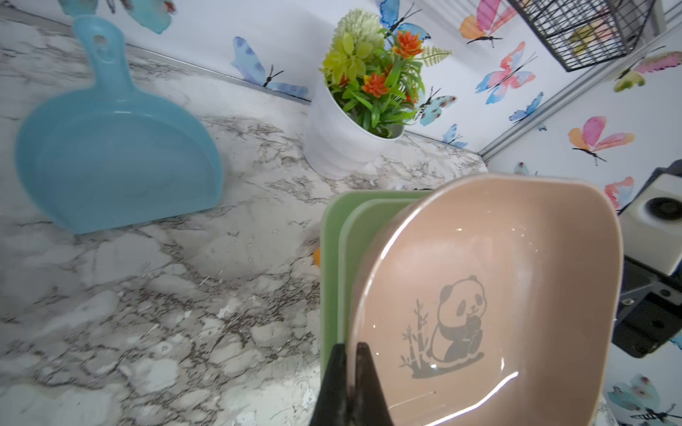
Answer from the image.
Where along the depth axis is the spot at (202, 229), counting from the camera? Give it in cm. 25.5 centimeters
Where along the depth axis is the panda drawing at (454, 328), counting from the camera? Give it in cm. 13.6 centimeters
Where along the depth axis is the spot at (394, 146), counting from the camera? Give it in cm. 52.6 centimeters
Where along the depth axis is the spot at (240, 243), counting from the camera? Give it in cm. 26.8 centimeters
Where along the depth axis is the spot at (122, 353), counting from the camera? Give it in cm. 18.7 centimeters
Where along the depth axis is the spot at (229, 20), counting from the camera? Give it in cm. 33.1 centimeters
